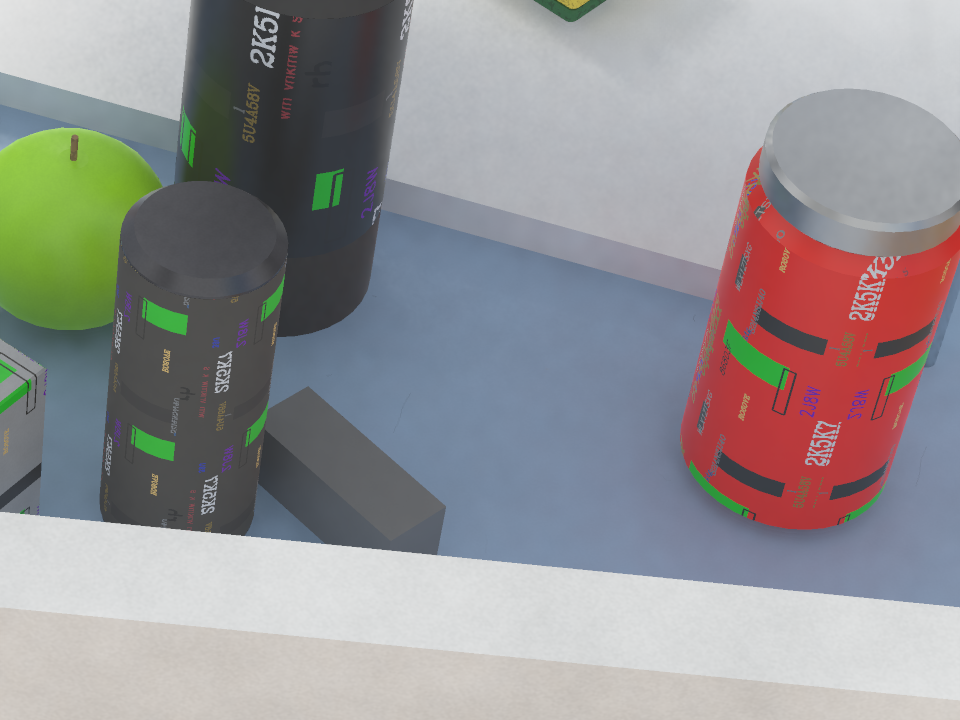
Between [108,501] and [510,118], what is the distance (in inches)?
10.21

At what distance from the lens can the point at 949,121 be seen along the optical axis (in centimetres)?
130.1

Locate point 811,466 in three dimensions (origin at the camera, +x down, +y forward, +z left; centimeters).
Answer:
(3.7, 112.3, -11.4)

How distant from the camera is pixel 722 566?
44.78 inches

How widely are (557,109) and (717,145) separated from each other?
0.064 m

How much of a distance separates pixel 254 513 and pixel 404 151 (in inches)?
7.27

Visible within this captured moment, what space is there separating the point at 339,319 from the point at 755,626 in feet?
2.213

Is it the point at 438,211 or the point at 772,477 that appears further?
the point at 438,211

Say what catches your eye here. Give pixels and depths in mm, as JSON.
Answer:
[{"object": "jar", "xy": [824, 308], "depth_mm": 1072}]

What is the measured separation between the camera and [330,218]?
3.777 ft

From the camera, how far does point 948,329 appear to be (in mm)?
1239

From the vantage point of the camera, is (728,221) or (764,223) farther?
(728,221)

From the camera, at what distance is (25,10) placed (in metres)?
1.272

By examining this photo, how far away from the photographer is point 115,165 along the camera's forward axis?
1.143 meters

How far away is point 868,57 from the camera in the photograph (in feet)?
4.340

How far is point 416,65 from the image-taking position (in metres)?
1.281

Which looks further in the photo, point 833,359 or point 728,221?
point 728,221

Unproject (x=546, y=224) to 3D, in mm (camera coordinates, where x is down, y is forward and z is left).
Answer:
(-51, 1227, -25)
